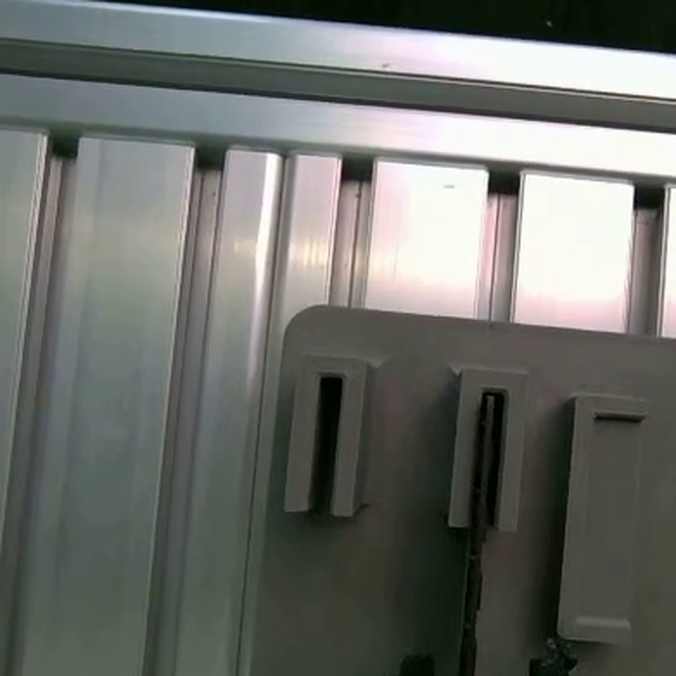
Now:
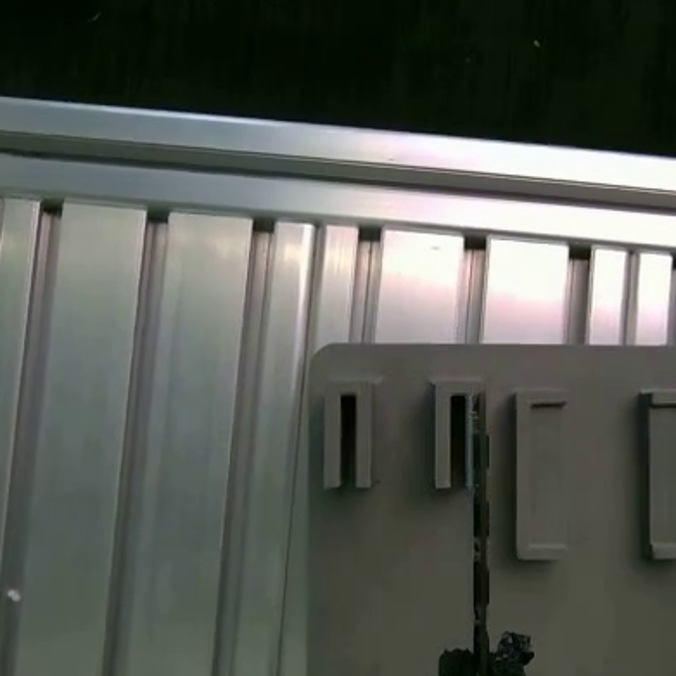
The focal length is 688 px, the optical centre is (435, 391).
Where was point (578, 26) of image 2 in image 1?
[596, 4]
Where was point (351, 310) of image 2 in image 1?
[331, 272]
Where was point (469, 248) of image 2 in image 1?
[495, 189]
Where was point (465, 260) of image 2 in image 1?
[490, 205]
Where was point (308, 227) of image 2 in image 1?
[272, 157]
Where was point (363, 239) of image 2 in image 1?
[349, 176]
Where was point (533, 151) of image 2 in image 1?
[584, 54]
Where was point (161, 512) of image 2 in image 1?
[63, 555]
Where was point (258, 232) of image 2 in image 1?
[205, 167]
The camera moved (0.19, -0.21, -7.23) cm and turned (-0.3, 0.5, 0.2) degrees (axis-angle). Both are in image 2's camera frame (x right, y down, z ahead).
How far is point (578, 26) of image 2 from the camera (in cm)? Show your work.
Same point in image 1: (596, 4)
Lens distortion: small
Without the rotation = (596, 4) rotated by (0.3, -0.5, -0.2) degrees = (589, -1)
Shift in y = -1 - 26 = -27 px
Pixels from centre = -1 - 391 = -392 px
Depth = (focal length · move down - pixels from centre · move ahead) / shift = (688 · (-0.21) - (-392) · (-7.23)) / (-27) = (-144.48 - 2834.16) / (-27) = -2978.64 / (-27) = 110.3 cm
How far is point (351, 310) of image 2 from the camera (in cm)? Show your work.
Same point in image 1: (331, 272)
Lens distortion: small
Without the rotation = (331, 272) rotated by (0.3, -0.5, -0.2) degrees = (324, 268)
Shift in y = 268 - 310 = -42 px
Pixels from centre = 268 - 391 = -123 px
Depth = (focal length · move down - pixels from centre · move ahead) / shift = (688 · (-0.21) - (-123) · (-7.23)) / (-42) = (-144.48 - 889.29) / (-42) = -1033.77 / (-42) = 24.6 cm
